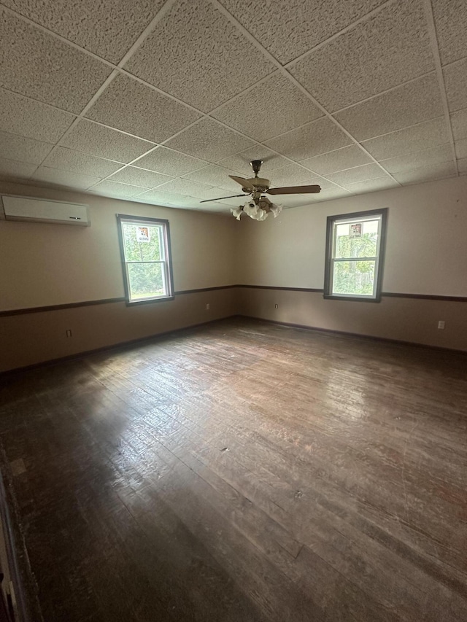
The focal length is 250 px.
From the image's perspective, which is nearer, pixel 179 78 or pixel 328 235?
pixel 179 78

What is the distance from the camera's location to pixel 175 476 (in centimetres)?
174

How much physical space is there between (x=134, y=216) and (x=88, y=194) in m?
0.77

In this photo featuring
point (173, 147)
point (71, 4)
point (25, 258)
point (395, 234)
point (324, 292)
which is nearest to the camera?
point (71, 4)

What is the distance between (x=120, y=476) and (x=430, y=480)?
6.89 ft

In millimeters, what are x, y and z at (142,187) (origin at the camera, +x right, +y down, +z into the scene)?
(-1297, -1771, 3578)

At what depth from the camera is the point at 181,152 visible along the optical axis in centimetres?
248

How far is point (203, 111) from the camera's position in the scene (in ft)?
5.95

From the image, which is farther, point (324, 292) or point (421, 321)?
point (324, 292)

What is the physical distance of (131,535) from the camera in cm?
137

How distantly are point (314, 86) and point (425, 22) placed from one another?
1.86 ft

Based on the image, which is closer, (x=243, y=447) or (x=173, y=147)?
(x=243, y=447)

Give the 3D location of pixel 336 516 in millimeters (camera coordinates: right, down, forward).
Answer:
(592, 1187, 1446)

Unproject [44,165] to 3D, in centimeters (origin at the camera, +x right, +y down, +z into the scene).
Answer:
(-204, -158, 271)

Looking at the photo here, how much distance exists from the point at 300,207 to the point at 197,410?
4392 mm

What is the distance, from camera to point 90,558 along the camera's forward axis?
1269 mm

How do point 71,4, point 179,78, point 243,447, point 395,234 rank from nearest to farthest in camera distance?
1. point 71,4
2. point 179,78
3. point 243,447
4. point 395,234

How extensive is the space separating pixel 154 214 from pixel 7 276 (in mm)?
2480

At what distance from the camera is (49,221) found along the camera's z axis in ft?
11.5

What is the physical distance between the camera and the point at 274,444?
6.64 ft

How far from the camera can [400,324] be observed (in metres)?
4.18

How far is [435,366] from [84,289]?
17.2ft

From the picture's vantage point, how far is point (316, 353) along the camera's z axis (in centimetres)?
396
